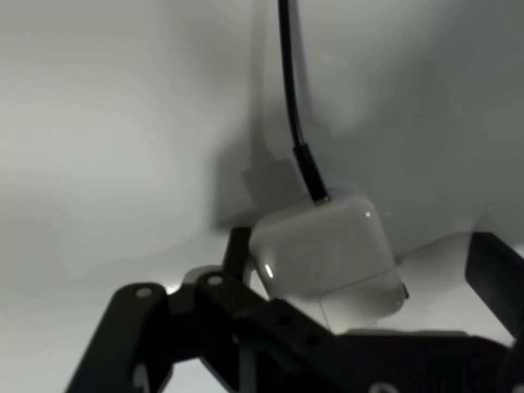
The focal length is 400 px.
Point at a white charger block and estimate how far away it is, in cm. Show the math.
Location: (317, 244)
Edge pixels: (265, 287), (388, 246)
Apparent size = sqrt((388 - 265)^2 + (287 - 246)^2) = 130 px
True size: about 4.4 cm
Depth = focal length * true size / apparent size = 400 * 4.4 / 130 = 13.5 cm
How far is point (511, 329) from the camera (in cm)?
13.1
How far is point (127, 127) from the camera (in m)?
0.153
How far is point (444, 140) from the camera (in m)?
0.154
